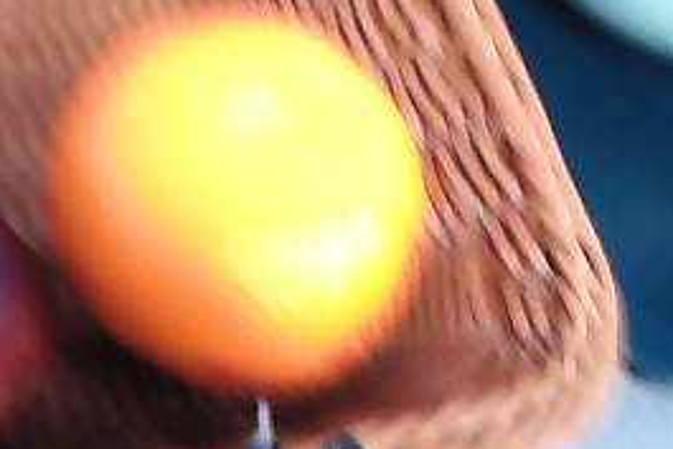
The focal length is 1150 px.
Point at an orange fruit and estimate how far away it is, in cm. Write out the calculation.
Pixel: (237, 183)
Opposite edges: (53, 175), (420, 227)
Size in the image = √((420 − 53)² + (227 − 175)²) = 371 px
Real size ≈ 7.4 cm
Distance from the camera = focal length × real size ÷ size in the image = 1150 × 7.4 ÷ 371 = 22.9 cm
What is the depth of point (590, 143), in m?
0.32
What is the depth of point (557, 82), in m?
0.33
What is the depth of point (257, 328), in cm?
21.6
